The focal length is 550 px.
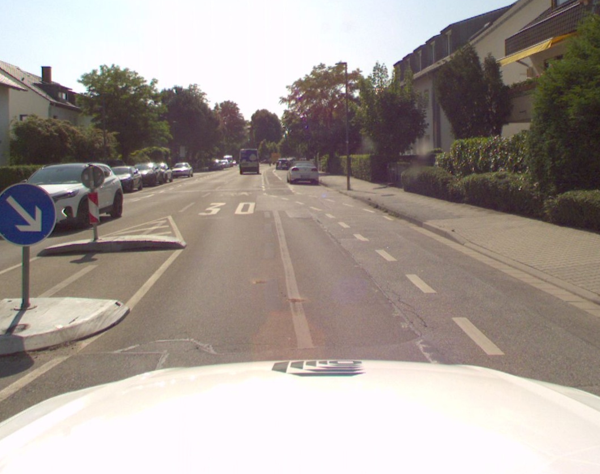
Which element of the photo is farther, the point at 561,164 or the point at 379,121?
the point at 379,121

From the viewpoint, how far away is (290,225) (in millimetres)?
13386

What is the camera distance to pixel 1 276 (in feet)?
27.4

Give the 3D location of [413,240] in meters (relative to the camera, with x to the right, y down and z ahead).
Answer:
(2.25, 0.01, 10.86)

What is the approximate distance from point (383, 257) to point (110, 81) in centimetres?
4784

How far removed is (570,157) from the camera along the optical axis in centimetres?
1069

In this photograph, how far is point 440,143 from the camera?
3339 centimetres

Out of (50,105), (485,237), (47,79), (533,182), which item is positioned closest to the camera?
(485,237)

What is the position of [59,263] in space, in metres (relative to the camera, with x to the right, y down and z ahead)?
(-3.96, 0.37, 9.32)

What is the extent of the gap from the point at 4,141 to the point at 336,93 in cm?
2961

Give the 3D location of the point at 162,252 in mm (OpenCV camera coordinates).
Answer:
(-2356, 221, 9699)

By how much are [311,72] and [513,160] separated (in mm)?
38945

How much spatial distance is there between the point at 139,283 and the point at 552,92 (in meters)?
9.31

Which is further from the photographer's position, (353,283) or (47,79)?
(47,79)

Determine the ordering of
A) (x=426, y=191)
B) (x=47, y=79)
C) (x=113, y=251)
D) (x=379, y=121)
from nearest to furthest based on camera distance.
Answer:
(x=113, y=251), (x=426, y=191), (x=379, y=121), (x=47, y=79)

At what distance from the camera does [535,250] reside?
9.00 m

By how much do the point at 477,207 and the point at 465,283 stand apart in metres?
8.87

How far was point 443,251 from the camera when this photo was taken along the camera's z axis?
373 inches

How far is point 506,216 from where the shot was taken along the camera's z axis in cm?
1298

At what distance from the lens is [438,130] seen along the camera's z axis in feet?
109

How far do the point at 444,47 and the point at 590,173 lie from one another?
87.8ft

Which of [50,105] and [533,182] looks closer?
[533,182]

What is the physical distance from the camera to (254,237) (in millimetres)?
11372
